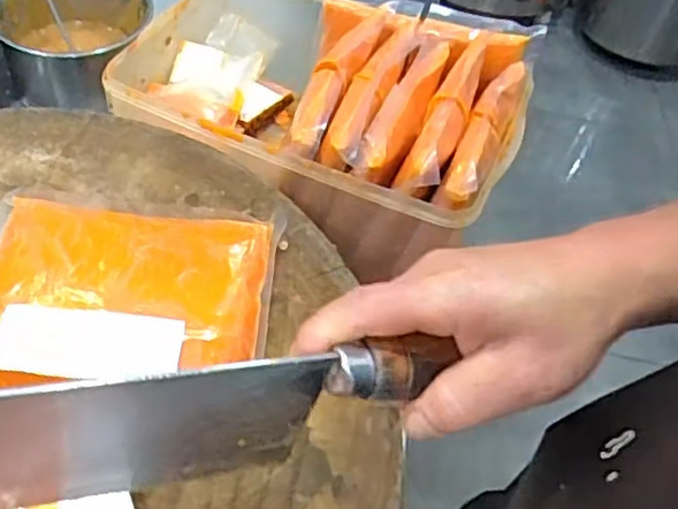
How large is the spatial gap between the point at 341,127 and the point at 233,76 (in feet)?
0.52

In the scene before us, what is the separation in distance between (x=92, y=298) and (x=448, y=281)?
0.20 m

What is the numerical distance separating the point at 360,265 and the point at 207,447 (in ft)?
0.89

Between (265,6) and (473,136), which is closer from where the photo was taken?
(473,136)

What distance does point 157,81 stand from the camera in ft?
1.98

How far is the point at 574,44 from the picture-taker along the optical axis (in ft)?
7.81

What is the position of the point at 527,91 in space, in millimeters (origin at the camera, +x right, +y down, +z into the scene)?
(151, -134, 591)

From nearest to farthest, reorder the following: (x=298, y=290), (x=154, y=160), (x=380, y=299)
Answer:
(x=380, y=299) < (x=298, y=290) < (x=154, y=160)

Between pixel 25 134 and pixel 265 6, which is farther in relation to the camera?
pixel 265 6

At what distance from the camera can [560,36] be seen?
95.16 inches

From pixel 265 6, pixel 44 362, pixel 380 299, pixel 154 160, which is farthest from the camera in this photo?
pixel 265 6

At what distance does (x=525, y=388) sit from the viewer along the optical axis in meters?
0.28

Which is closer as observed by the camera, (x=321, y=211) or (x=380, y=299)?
(x=380, y=299)

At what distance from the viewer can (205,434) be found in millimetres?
292

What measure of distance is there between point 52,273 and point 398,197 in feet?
0.76

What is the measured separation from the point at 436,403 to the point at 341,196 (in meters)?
0.24

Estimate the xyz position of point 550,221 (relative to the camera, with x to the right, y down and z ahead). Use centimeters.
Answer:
(52.2, -8.9, 187.4)

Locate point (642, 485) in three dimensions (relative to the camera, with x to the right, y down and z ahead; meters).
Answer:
(0.087, 0.066, 0.229)

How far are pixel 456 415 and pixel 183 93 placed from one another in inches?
16.00

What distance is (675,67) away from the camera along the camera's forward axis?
7.378 ft

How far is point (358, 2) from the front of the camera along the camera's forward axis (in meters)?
0.62

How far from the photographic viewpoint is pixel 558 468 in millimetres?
278

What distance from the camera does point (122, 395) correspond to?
0.816ft
